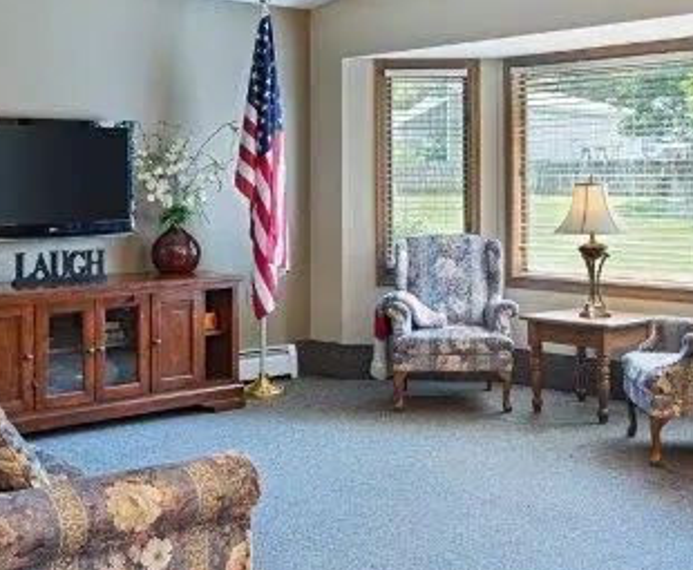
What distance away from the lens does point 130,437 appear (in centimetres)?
630

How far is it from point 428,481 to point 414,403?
1820 mm

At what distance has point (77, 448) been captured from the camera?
6.01m

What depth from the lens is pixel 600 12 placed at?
21.7ft

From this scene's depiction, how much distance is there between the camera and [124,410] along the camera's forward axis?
6.54 metres

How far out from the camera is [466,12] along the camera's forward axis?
7.24m

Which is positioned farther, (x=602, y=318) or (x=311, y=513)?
(x=602, y=318)

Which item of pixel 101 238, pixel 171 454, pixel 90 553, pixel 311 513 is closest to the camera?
pixel 90 553

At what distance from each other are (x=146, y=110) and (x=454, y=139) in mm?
2075

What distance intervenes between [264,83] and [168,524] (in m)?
4.90

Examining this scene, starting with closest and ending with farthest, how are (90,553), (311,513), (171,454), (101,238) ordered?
(90,553) < (311,513) < (171,454) < (101,238)

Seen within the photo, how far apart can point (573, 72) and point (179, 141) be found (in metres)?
2.52

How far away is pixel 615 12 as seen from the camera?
6537 millimetres

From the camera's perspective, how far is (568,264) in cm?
778

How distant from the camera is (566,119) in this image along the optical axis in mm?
7748

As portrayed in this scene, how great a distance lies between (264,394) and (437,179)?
191 centimetres

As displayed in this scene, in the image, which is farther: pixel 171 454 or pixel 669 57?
pixel 669 57

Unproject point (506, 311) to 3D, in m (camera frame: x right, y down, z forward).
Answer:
(0.96, 0.16, 7.26)

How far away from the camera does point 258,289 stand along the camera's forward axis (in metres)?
7.37

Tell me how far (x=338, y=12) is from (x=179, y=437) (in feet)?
10.3

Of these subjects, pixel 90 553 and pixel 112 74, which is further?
pixel 112 74

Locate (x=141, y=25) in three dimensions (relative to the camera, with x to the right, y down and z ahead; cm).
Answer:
(-121, -153, 717)

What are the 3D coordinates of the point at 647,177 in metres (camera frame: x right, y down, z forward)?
(1.84, -0.66, 7.41)
